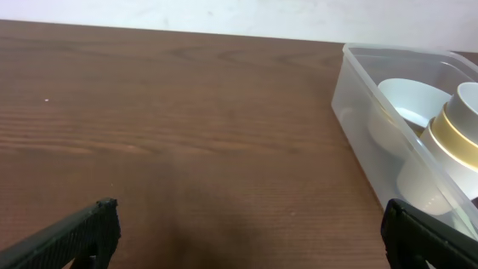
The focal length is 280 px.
the container @ column 374, row 63 horizontal offset from tool tip ... right: 18.2 centimetres
the container @ column 374, row 63 distance to camera ... 38.8 centimetres
